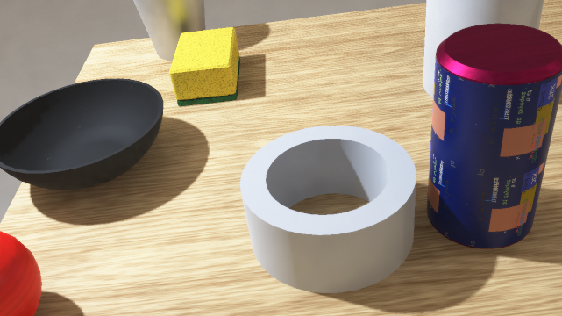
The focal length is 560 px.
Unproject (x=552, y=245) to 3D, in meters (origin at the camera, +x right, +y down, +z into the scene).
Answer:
(0.166, 0.053, 0.338)

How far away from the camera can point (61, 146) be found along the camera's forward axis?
19.04 inches

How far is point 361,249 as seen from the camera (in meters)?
0.31

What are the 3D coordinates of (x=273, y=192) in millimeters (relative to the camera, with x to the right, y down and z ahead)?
(-5, 23, 369)

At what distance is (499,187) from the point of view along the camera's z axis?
0.31 metres

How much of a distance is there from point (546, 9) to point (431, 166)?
1.239 ft

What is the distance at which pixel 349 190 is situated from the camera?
15.56 inches

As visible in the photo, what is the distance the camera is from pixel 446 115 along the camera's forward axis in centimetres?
30.2

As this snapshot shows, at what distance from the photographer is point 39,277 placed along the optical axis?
324 mm

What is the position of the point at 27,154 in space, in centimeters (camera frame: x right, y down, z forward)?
(-20.9, -0.3, 46.1)

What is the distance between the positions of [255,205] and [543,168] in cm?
16.6

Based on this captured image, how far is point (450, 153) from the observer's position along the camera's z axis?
1.022 feet

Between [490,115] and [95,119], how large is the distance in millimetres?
349

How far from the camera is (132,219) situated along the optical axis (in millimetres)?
404

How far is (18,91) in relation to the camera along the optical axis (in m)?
2.35

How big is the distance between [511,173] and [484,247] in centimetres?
5.7
